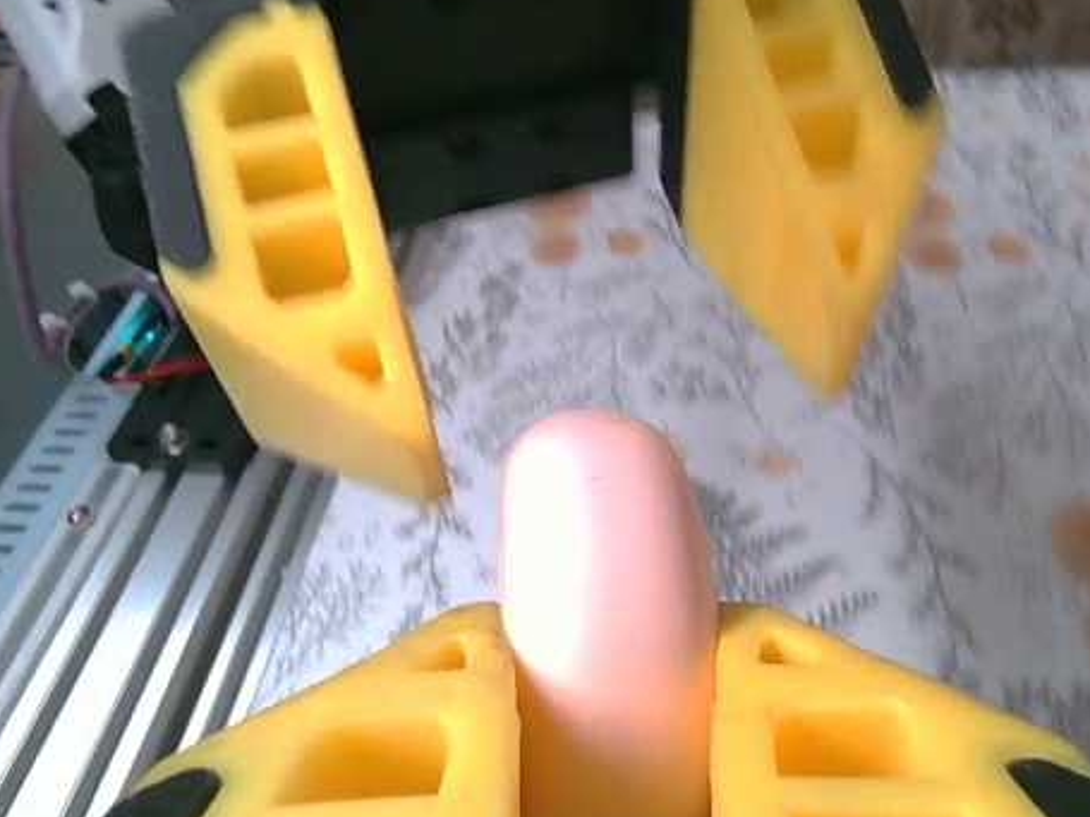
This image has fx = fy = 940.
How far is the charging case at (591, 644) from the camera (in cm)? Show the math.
True span: about 1.8 cm
Opposite edges: (511, 644), (715, 644)
Span in the image = 715 - 511 = 204 px
Distance = focal length * true span / span in the image = 940 * 1.8 / 204 = 8.3 cm
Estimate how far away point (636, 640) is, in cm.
7.8
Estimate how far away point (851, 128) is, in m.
0.13
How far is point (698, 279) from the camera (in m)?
0.50
